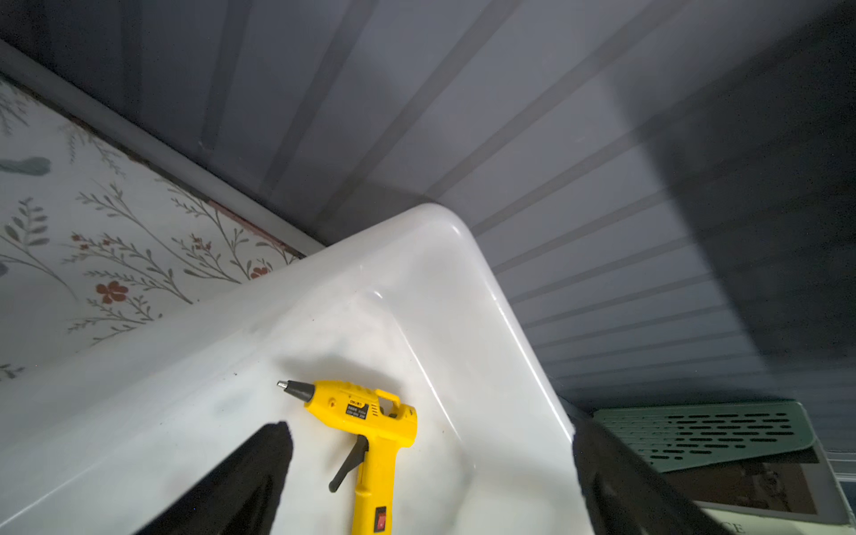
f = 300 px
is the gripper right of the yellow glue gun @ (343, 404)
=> yes
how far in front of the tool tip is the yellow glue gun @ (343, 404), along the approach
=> 110 mm
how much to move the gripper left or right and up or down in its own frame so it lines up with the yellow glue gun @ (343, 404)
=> 69 mm left, 117 mm down
